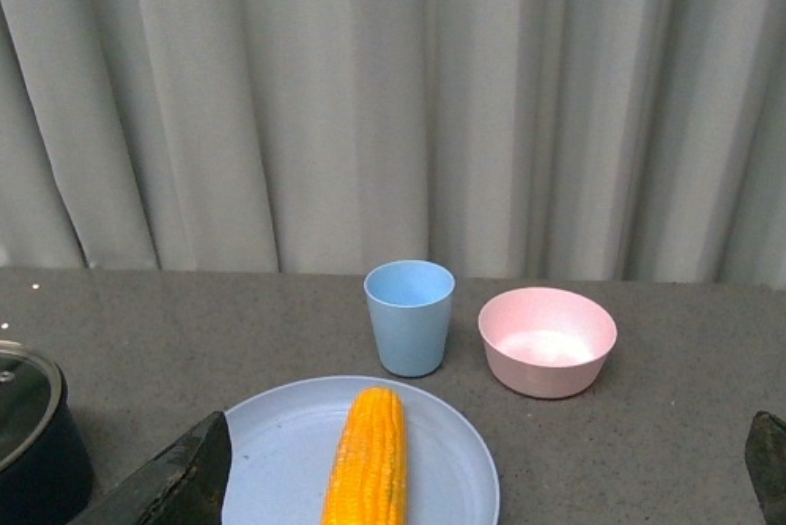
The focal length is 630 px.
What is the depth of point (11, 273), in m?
0.729
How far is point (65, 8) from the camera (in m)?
0.569
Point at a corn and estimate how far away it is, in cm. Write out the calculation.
Pixel: (364, 486)
Endpoints: (327, 486), (407, 494)
Span in pixels = sqrt((407 - 327)**2 + (494 - 486)**2) = 80 px
Actual span ~ 5.1 cm
Depth = focal length * actual span / span in pixels = 630 * 5.1 / 80 = 40.2 cm
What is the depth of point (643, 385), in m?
0.546
